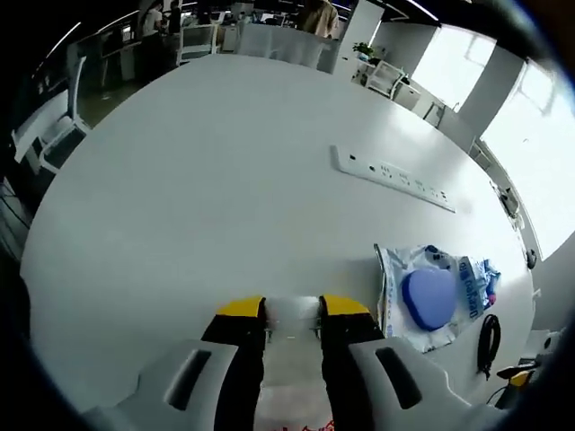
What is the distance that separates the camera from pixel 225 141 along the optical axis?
216mm

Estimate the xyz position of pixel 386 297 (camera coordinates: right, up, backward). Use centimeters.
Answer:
(7.4, -6.7, -12.7)

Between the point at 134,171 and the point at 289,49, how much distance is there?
2.455 meters

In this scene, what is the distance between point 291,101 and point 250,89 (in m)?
0.092

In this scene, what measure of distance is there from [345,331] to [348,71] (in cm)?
314.2

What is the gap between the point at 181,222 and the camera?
147 mm

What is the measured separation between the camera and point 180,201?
0.515 feet

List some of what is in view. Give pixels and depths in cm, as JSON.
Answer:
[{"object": "tabletop", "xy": [207, 180], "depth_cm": 17.8}]

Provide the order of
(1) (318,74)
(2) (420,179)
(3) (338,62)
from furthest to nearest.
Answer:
1. (3) (338,62)
2. (1) (318,74)
3. (2) (420,179)

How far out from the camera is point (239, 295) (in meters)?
0.129

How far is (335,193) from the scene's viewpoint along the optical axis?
0.211 m

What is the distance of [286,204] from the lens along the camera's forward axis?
186 mm

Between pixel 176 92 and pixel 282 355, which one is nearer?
pixel 282 355

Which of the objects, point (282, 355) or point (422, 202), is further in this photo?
point (422, 202)

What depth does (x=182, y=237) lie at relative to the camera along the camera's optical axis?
140 millimetres

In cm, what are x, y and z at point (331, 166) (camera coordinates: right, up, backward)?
(5.0, 6.0, -23.7)

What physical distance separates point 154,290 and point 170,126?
0.734 ft

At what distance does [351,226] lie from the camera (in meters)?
0.191
